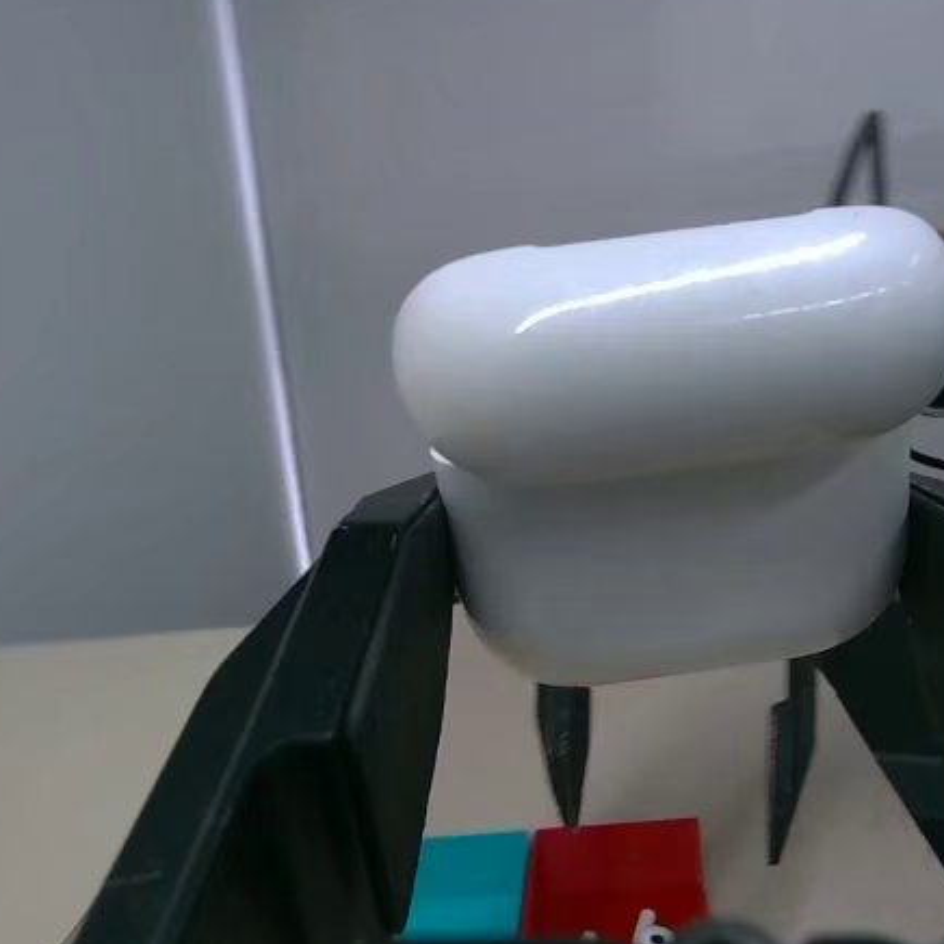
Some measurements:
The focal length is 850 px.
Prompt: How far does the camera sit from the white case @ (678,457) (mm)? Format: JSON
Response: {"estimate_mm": 79}

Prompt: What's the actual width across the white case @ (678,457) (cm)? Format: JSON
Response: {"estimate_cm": 5}

